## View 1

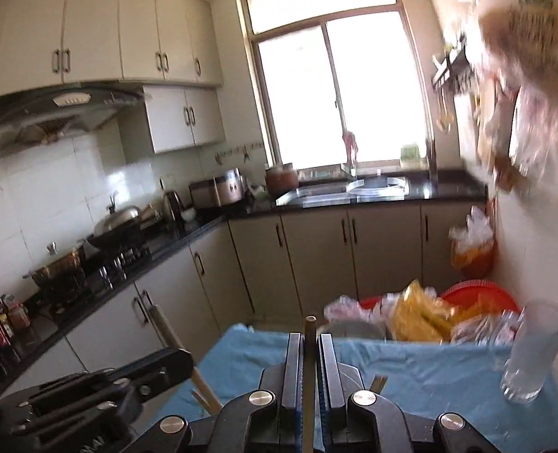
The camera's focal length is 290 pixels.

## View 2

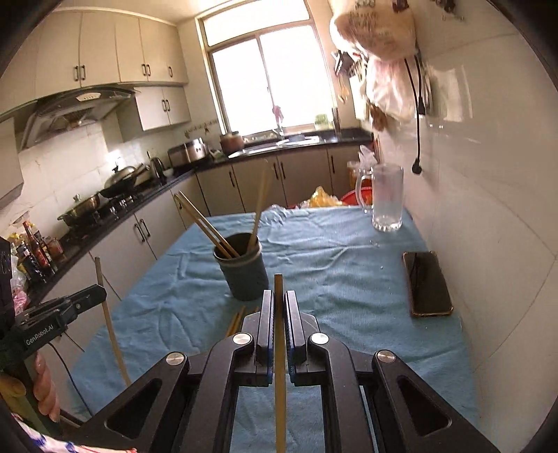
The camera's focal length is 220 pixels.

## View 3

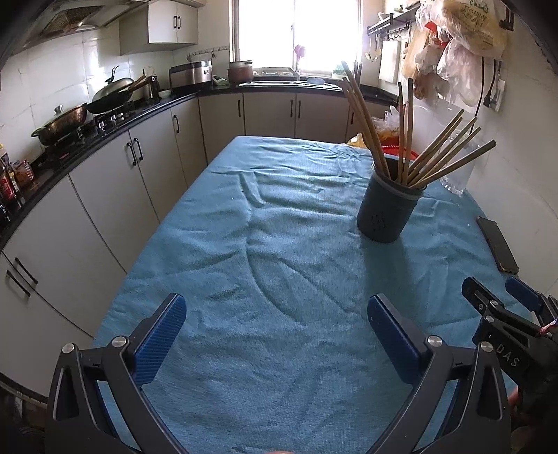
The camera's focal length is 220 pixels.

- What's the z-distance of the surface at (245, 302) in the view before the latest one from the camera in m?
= 0.38
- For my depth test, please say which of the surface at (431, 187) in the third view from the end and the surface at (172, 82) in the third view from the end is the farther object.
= surface at (172, 82) in the third view from the end
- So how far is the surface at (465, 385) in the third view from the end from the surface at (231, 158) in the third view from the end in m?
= 2.12
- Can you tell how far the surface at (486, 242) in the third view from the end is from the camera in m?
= 0.93
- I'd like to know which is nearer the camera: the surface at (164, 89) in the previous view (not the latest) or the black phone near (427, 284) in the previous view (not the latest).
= black phone near (427, 284) in the previous view (not the latest)
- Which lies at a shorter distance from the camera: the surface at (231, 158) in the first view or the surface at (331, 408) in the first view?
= surface at (331, 408) in the first view
